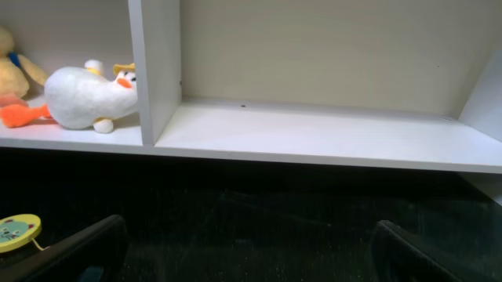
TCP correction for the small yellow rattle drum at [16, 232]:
Left by 27.3 cm, down by 15.7 cm
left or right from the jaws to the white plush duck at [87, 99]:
Left
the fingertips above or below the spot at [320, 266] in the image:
Above
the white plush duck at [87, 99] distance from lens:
31.3 cm
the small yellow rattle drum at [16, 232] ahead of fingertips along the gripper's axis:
13.3 cm
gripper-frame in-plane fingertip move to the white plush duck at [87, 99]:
Left by 20.3 cm, down by 2.6 cm
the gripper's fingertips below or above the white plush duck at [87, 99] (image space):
Below
